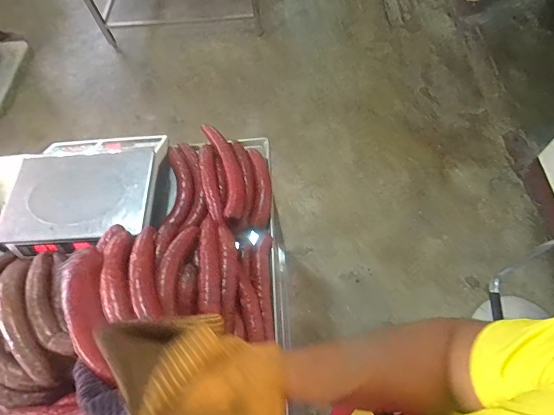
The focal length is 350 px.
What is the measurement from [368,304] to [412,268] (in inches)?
11.14

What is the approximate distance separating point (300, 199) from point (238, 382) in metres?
1.476

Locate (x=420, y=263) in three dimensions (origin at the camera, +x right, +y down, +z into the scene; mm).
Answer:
(676, 263, 1615)

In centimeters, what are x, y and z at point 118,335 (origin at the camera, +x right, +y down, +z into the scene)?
(-16.6, 13.4, 37.7)

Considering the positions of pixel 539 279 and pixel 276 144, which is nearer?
pixel 539 279

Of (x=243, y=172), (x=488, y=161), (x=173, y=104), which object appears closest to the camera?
(x=243, y=172)

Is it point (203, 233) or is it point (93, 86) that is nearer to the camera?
point (203, 233)

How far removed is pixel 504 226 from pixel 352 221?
2.496 ft

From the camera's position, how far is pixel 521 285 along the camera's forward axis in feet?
4.953

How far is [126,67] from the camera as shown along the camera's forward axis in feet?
7.873

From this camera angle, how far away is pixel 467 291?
1532mm

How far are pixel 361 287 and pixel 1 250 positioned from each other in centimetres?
127.1

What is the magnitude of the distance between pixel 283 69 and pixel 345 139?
2.345 ft

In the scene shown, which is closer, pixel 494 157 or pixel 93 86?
pixel 494 157

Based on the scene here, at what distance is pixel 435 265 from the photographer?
5.245ft

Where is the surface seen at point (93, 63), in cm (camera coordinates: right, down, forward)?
(-124.1, -97.6, 244.5)

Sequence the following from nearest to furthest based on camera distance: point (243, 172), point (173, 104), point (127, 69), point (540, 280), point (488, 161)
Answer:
point (243, 172) < point (540, 280) < point (488, 161) < point (173, 104) < point (127, 69)

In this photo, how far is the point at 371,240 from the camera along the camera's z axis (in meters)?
1.681

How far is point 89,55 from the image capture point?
2496mm

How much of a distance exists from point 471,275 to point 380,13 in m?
1.882

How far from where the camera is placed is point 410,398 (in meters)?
0.397

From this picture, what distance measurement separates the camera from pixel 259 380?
1.233ft

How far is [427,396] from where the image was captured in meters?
0.394
